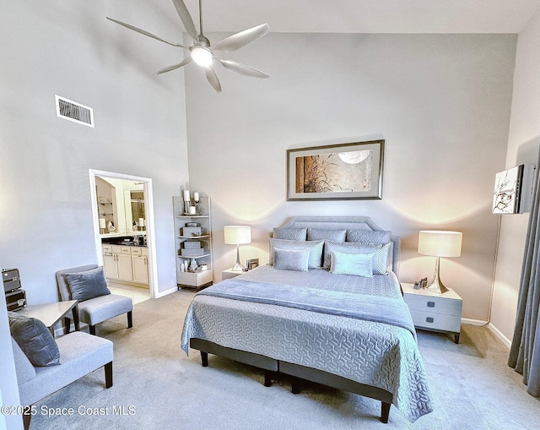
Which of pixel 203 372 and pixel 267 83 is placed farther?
pixel 267 83

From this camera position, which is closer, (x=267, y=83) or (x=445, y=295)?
(x=445, y=295)

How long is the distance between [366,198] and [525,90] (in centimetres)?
194

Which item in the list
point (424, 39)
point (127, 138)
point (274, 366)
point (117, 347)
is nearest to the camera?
point (274, 366)

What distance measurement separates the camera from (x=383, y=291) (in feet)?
7.52

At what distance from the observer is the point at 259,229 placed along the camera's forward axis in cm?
412

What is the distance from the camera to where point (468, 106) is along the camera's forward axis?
9.39ft

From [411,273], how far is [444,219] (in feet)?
2.79

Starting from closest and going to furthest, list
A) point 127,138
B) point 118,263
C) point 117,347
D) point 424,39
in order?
point 117,347, point 424,39, point 127,138, point 118,263

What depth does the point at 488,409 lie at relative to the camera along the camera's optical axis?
1.71m

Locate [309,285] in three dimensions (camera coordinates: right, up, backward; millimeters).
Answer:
(435, -776, -2535)

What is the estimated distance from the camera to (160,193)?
410 centimetres

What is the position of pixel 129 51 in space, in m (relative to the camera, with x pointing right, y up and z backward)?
(-2.16, 2.51, -3.51)

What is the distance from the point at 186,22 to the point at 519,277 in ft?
14.0

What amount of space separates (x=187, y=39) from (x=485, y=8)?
4.53 m

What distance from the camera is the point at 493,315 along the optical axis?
9.40ft

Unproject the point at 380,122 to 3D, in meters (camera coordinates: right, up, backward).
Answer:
(1.59, 1.31, -3.27)

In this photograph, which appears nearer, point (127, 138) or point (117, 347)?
point (117, 347)

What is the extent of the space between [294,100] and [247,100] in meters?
0.84

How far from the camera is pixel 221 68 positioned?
4.05 m

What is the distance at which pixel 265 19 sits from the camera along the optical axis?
3.38m

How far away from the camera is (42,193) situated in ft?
8.54

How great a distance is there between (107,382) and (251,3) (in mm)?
4661
